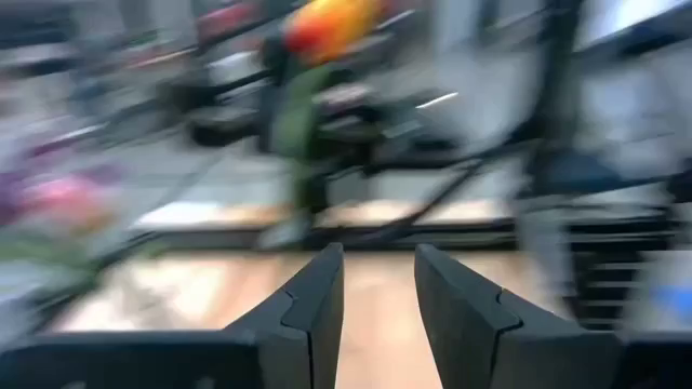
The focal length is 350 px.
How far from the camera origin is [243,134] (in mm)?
319

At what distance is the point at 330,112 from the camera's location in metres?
0.34

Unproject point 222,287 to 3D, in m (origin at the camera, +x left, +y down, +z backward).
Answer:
(0.208, 0.148, -0.571)

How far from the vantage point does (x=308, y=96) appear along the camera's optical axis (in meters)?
0.32

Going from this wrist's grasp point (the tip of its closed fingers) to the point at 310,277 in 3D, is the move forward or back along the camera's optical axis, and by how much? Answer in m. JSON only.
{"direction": "back", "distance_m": 0.030}

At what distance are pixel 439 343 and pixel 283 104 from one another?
27.9 centimetres

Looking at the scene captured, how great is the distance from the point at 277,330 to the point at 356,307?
47.0cm

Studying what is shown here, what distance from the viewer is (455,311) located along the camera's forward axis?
75mm

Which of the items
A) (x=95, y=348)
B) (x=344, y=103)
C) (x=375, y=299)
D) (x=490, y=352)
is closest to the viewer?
(x=95, y=348)

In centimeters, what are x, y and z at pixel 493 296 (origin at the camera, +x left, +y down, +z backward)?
(-2.9, 2.0, -7.1)

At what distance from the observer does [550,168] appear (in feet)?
1.66

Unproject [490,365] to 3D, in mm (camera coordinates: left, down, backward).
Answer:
(-25, 30, -61)

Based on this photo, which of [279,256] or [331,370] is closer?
[331,370]

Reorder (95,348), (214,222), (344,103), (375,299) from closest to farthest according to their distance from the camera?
(95,348) < (344,103) < (375,299) < (214,222)

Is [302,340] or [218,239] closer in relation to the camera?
[302,340]

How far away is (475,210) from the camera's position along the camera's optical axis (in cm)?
67.8

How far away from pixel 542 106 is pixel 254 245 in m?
0.52

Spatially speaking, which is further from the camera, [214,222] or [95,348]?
[214,222]

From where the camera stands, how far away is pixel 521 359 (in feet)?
0.17

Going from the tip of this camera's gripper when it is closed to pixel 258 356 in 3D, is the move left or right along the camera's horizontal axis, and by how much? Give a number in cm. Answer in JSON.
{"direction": "left", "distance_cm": 1.9}

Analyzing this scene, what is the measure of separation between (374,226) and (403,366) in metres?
0.27

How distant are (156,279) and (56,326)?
0.14 meters

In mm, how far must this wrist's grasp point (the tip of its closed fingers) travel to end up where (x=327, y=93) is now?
248

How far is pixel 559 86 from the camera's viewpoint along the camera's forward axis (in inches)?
18.08

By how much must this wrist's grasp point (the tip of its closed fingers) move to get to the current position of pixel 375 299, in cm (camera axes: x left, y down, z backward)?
(-2.9, 13.2, -40.9)

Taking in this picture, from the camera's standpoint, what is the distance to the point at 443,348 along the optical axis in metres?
0.08

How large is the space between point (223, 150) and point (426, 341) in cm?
34.0
